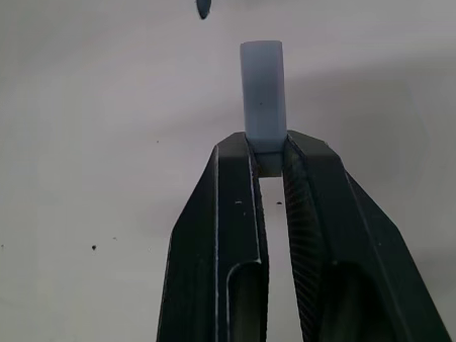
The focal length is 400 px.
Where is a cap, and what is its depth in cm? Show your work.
Location: (263, 103)
Endpoints: (260, 40), (268, 153)
Apparent size = sqrt((268 - 260)^2 + (153 - 40)^2) = 113 px
Actual size ≈ 2.7 cm
Depth = focal length * actual size / apparent size = 400 * 2.7 / 113 = 9.6 cm
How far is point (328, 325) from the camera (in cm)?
6.4
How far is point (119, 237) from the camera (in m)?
0.17
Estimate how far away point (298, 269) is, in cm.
7.6
